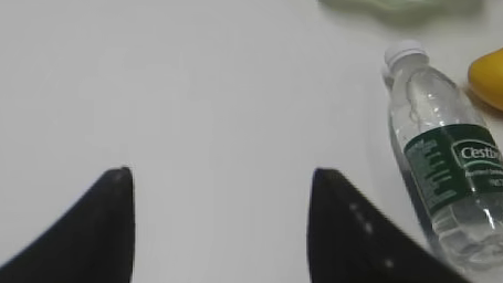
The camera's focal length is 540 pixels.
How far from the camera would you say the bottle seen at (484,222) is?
approx. 33.1 cm
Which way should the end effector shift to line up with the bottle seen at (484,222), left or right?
right
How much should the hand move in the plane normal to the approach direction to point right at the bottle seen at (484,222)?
right by 16.3 cm / down by 13.3 cm
